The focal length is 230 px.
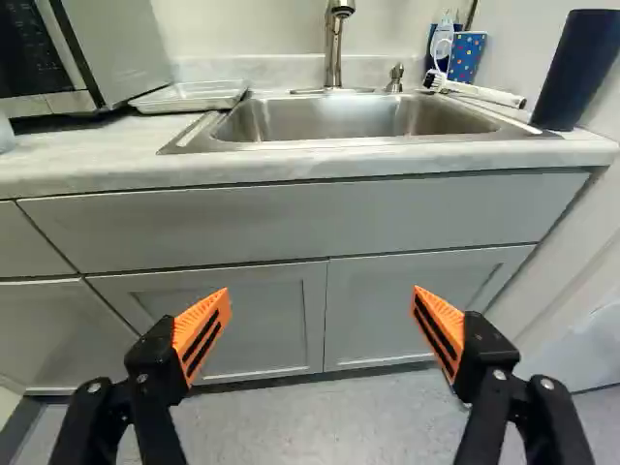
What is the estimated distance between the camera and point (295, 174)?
0.329 meters

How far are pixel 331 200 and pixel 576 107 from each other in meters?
0.433

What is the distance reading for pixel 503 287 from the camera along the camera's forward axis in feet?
2.158

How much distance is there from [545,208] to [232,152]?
0.558 metres

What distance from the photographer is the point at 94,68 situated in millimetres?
403

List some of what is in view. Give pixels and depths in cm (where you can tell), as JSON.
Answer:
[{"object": "counter", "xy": [97, 163], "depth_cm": 30.9}, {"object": "sink", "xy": [349, 117], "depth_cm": 70.8}, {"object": "tall dark tumbler", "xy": [579, 68]}, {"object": "blue patterned cup", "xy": [467, 56], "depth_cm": 61.8}, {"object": "faucet", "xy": [334, 47], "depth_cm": 64.1}, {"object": "cabinet doors", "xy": [262, 325], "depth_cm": 58.5}]

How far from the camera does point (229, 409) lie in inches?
31.13

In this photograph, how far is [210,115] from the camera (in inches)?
19.19

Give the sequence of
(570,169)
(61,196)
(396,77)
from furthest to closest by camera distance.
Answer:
(396,77) > (570,169) > (61,196)

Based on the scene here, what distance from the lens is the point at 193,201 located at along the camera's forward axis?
34.0cm

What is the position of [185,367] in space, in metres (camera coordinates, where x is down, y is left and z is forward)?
(0.067, 0.071, 0.123)

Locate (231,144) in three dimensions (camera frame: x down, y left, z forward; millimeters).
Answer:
(-146, 132, 347)

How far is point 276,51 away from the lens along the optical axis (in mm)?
717

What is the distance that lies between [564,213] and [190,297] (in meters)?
0.815

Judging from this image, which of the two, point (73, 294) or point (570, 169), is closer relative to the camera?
point (570, 169)

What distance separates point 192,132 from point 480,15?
32.94 inches

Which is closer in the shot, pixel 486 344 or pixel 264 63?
pixel 486 344

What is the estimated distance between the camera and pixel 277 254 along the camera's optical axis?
1.406 feet
